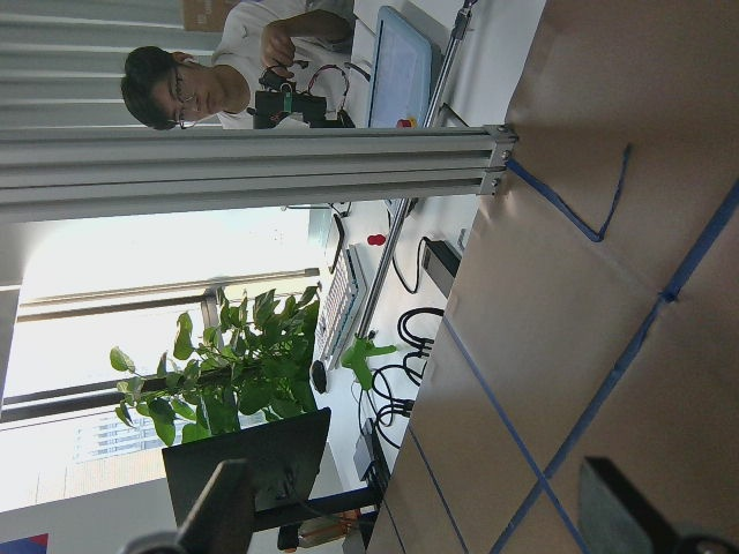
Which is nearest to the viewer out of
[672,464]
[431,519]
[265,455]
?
[672,464]

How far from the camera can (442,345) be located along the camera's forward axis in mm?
713

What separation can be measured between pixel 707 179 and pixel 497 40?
0.389 metres

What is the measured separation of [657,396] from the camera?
15.70 inches

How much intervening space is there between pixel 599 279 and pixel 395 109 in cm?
52.8

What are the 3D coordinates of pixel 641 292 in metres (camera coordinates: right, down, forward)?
(0.202, 0.012, 0.403)

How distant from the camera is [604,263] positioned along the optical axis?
434 mm

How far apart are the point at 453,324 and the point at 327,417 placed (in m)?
0.474

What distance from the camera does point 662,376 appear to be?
0.393 m

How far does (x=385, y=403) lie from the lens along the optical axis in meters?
1.137

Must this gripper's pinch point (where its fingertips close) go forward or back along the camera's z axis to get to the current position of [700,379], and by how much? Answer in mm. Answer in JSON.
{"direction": "forward", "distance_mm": 203}

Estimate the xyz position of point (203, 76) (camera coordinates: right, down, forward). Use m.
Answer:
(-0.429, -0.511, 1.368)

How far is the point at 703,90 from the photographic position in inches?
13.38

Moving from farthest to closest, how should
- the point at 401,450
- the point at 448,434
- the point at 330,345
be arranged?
the point at 330,345
the point at 401,450
the point at 448,434

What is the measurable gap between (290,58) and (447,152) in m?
0.875

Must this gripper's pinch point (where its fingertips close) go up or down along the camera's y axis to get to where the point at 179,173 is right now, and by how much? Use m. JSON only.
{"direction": "up", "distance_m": 0.138}

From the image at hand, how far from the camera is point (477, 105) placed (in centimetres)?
70.8

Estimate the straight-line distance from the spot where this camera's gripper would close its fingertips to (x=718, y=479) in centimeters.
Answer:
30.8

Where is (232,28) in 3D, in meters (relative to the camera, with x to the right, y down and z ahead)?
(-0.369, -0.661, 1.423)

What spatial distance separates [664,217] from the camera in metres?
0.378

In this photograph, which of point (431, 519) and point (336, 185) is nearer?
point (336, 185)

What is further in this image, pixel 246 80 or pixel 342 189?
pixel 246 80

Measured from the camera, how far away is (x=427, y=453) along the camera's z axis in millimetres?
802

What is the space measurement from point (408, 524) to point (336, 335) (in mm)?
543

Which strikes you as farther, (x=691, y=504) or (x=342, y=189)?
(x=342, y=189)

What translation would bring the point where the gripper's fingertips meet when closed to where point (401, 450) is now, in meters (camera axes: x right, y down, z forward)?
(0.037, 0.233, 0.739)

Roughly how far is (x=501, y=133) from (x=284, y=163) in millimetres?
211
